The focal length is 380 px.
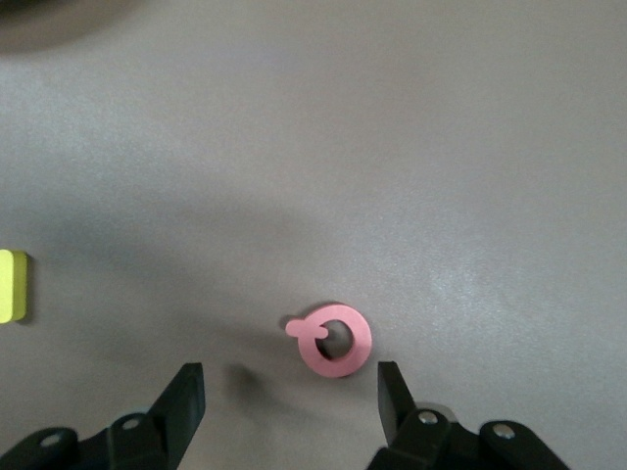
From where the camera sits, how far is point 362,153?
0.589ft

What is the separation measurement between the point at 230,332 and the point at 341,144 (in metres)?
0.10

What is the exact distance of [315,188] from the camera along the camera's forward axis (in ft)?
0.58

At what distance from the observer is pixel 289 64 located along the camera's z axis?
0.18 m

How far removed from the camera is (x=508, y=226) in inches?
7.13

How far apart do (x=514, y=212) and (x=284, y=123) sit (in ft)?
0.39

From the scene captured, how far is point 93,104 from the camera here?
174mm

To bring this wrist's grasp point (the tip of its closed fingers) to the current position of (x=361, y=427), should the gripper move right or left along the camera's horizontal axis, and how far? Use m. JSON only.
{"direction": "right", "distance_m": 0.032}

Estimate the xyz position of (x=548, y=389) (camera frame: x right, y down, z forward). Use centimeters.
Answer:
(11.1, 7.3, 17.9)

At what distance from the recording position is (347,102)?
0.18 meters

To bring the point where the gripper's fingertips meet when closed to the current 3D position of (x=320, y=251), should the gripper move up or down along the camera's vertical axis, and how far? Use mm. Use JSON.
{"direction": "up", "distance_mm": 53}

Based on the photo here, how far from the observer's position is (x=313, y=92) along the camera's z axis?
0.18m

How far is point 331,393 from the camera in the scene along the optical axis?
6.85 inches

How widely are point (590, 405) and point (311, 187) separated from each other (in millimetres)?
169

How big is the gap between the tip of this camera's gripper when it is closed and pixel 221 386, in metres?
0.03

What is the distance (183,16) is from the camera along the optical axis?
17.8cm

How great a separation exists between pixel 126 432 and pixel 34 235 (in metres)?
0.11

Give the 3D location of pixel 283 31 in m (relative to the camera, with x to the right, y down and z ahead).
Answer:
(-0.015, -0.098, 0.180)

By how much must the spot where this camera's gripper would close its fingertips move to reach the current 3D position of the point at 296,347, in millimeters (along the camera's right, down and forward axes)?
(2, -9, 10)

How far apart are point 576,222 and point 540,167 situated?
0.105ft

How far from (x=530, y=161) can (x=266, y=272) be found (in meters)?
0.14

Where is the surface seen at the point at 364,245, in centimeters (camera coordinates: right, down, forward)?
(2.3, 0.4, 17.8)
